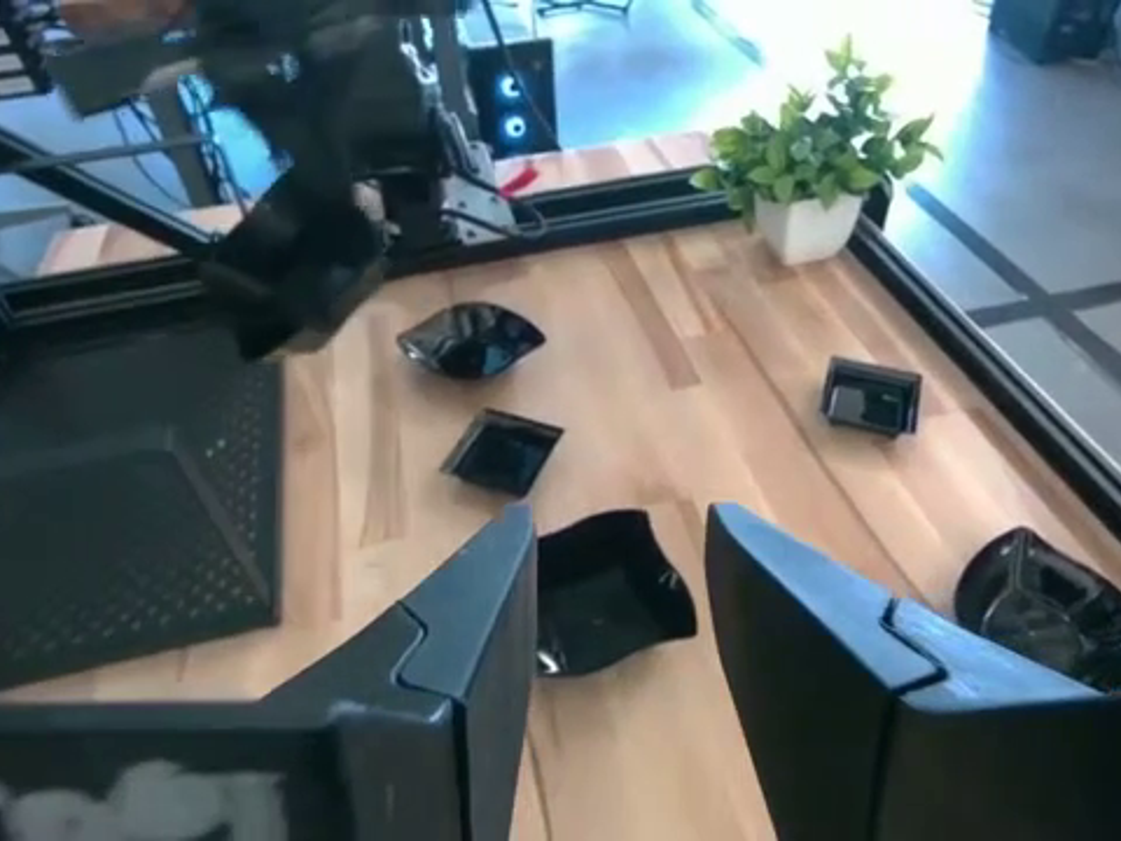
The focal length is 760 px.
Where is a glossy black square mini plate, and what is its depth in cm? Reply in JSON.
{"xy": [500, 456], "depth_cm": 50.0}
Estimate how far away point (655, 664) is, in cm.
40.3
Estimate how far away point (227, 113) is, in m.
0.36
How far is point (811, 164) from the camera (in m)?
0.56
